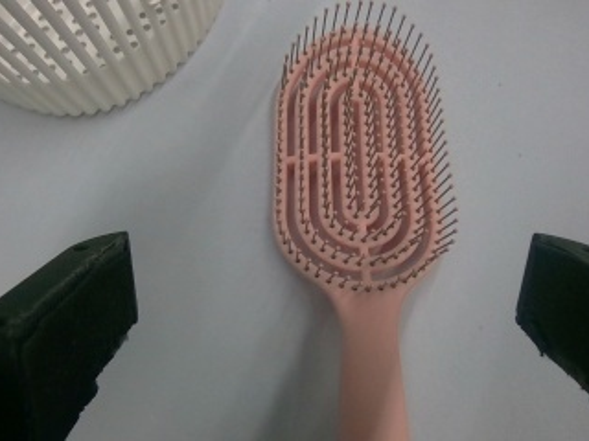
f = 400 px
The distance separating the surface at x=328, y=195 and the surface at x=485, y=96 is roughly 9.8 cm.
The estimated distance from the surface at x=264, y=294 to the surface at x=214, y=340 is 2.7 cm.
In this image, the depth of the surface at x=485, y=96 is roughly 19.4 cm.
